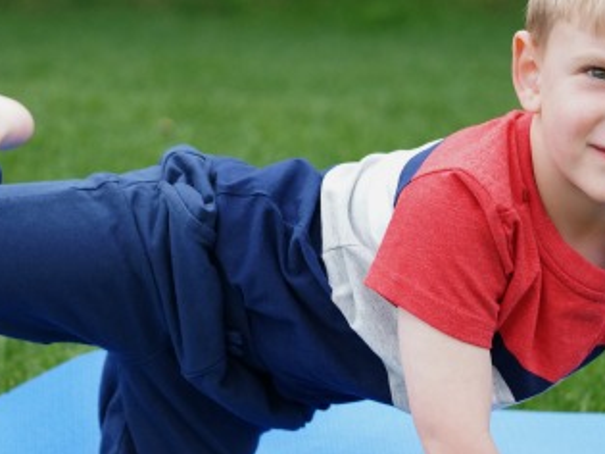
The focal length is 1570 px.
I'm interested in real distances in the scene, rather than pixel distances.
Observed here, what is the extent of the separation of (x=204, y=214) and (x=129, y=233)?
4.2 inches

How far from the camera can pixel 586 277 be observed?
1.99 meters

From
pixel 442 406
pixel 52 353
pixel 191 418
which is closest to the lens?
pixel 442 406

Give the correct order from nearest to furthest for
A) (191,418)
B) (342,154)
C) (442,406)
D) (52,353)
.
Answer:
1. (442,406)
2. (191,418)
3. (52,353)
4. (342,154)

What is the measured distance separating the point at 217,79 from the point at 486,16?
7.88 ft

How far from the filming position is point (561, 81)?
192 cm

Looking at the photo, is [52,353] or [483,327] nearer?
[483,327]

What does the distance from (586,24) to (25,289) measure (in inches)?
31.7

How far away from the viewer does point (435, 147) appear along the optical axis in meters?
2.08

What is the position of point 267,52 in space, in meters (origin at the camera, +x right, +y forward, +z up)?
(-0.16, 7.35, 0.81)

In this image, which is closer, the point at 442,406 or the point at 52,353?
the point at 442,406

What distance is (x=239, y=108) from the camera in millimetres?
5797

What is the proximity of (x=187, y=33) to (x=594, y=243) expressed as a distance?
238 inches

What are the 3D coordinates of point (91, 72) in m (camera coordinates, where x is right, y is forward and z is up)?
(-0.89, 6.61, 0.65)

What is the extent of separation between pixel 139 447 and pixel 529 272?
669mm

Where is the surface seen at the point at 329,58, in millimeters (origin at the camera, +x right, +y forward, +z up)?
(124, 7245, 775)

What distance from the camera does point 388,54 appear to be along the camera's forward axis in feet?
24.2

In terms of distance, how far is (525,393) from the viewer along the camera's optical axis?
2.08 metres

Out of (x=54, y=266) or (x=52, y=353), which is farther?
(x=52, y=353)

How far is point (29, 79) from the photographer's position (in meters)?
6.39

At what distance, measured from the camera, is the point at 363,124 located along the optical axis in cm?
554

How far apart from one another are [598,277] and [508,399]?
0.69 feet

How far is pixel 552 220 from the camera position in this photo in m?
2.00
